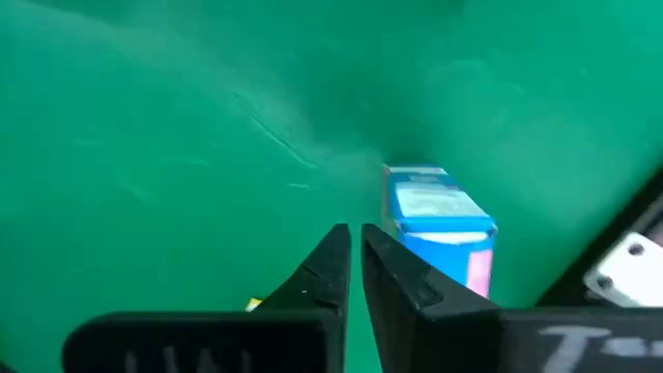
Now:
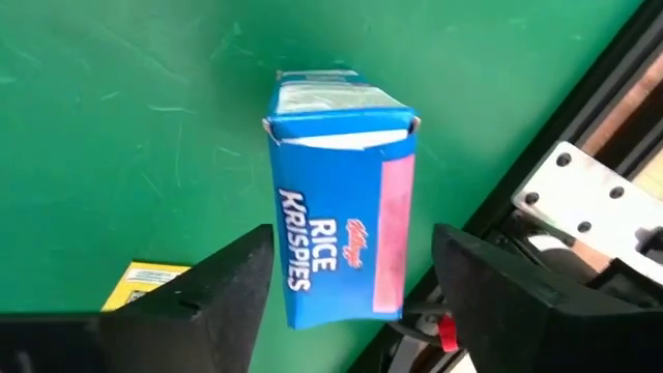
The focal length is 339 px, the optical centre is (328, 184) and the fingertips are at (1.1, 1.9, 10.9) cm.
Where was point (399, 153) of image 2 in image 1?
[481, 247]
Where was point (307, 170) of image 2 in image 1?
[422, 249]
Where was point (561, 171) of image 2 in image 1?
[634, 258]
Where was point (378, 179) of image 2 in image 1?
[467, 263]
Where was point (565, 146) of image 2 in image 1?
[635, 237]
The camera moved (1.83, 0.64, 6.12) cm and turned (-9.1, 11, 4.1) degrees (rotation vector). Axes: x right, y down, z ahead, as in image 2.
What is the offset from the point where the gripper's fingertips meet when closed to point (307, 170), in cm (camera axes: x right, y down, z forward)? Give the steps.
In image 1: (422, 249)
Lens distortion: small
With the camera's turn undone = (422, 249) rotated by (9.1, -11, -4.1) degrees = (356, 189)
Parallax in x = 356 - 307 = 49 px
Pixels from centre = 356 - 328 = 28 px
Depth = (focal length * move right - pixels from centre * move ahead) / parallax = (339 * 1.83 - 28 * 6.12) / 49 = (620.37 - 171.36) / 49 = 449.01 / 49 = 9.2 cm
Right of the camera = (x - centre x) * depth / focal length = (307 - 328) * 9.2 / 339 = -0.6 cm
Down from the camera = (y - centre y) * depth / focal length = (170 - 184) * 9.2 / 339 = -0.4 cm
Offset = (right, down, depth) - fingertips = (-0.6, -0.4, 9.2) - (1.1, 1.9, 10.9) = (-1.7, -2.3, -1.7) cm
Between the fingers? no
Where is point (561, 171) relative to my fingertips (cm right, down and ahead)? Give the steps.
In image 1: (634, 258)
Lens distortion: small
With the camera's turn undone = (634, 258) rotated by (9.1, -11, -4.1) degrees = (531, 180)
Parallax in x = 531 - 561 = -30 px
Pixels from centre = 531 - 328 = 203 px
Depth = (focal length * move right - pixels from centre * move ahead) / parallax = (339 * 1.83 - 203 * 6.12) / (-30) = (620.37 - 1242.36) / (-30) = -621.99 / (-30) = 20.7 cm
Right of the camera ≈ 14.5 cm
Down from the camera ≈ -0.8 cm
Offset = (right, down, depth) - fingertips = (14.5, -0.8, 20.7) - (1.1, 1.9, 10.9) = (13.4, -2.7, 9.8) cm
Between the fingers? no
